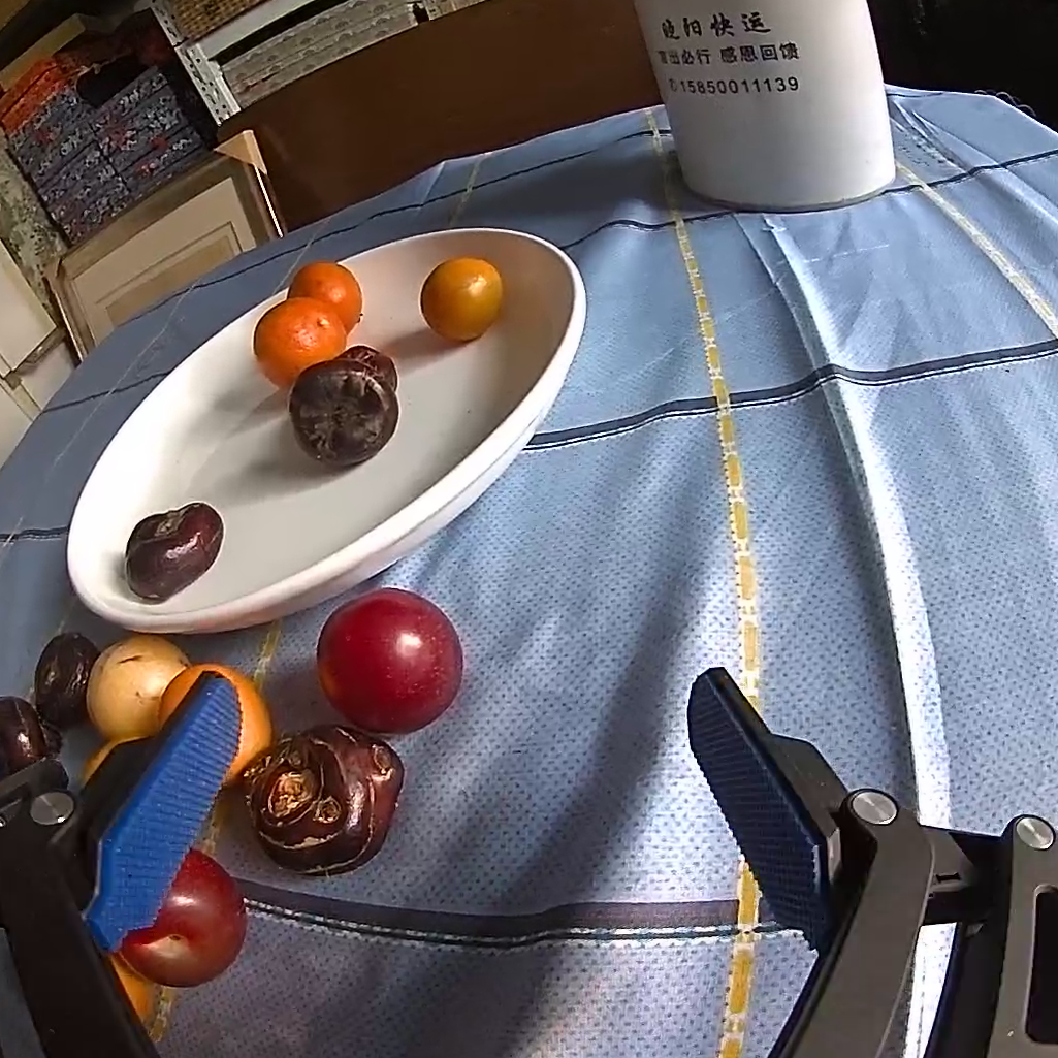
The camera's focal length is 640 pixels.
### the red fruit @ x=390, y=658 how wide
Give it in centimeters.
3.8 centimeters.

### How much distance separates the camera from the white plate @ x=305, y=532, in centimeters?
24.0 centimeters.

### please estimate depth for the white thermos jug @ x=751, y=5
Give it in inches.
8.4 inches.

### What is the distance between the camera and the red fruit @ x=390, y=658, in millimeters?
153 millimeters.

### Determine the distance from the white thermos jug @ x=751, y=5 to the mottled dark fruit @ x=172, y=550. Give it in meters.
0.361 meters.

